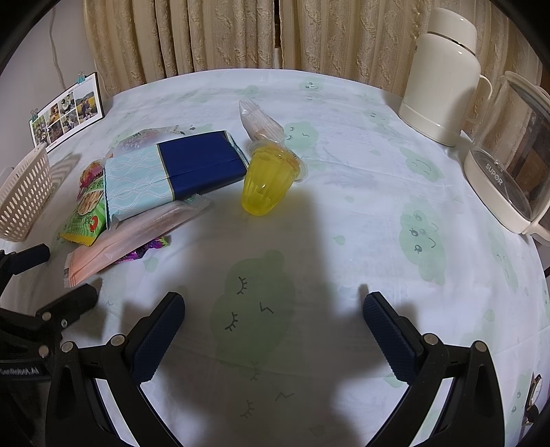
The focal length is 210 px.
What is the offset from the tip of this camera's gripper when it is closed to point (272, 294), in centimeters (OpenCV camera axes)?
(-0.2, -0.3, -1.6)

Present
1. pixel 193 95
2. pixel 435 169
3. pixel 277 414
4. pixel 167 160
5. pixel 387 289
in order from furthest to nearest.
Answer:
pixel 193 95, pixel 435 169, pixel 167 160, pixel 387 289, pixel 277 414

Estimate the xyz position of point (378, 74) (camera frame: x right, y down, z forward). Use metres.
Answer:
(0.425, -0.643, 0.591)

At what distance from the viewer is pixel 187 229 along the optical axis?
5.51 inches

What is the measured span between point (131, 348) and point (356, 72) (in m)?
0.915

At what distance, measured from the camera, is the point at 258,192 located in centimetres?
13.5

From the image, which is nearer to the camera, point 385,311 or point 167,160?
point 385,311

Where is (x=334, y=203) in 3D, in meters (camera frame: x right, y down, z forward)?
(0.046, -0.023, 0.153)

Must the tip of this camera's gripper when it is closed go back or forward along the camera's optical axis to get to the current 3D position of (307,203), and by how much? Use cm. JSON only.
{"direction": "forward", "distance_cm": 2.3}

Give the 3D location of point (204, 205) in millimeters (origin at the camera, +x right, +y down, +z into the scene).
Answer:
(-49, -20, 144)

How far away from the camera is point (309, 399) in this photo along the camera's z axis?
0.079 meters

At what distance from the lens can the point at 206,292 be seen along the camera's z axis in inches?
4.49

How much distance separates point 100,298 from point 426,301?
0.221m

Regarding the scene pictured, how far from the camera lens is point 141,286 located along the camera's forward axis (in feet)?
0.376

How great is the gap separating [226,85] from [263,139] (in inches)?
13.18

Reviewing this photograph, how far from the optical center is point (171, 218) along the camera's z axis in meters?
0.126

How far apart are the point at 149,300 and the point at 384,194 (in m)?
0.195

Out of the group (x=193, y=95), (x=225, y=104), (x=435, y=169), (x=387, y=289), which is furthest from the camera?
(x=193, y=95)

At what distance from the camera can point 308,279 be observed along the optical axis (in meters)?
0.119

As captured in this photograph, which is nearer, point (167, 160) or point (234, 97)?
point (167, 160)

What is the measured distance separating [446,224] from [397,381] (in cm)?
13.9

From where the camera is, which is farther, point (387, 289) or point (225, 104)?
point (225, 104)

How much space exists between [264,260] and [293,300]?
0.099 feet

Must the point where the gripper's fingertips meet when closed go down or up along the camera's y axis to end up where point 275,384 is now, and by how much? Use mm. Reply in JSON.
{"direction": "down", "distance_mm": 37}

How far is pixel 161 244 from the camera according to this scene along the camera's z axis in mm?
126

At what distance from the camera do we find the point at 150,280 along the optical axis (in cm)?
11.7

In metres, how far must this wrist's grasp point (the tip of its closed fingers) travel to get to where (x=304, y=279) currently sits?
0.022
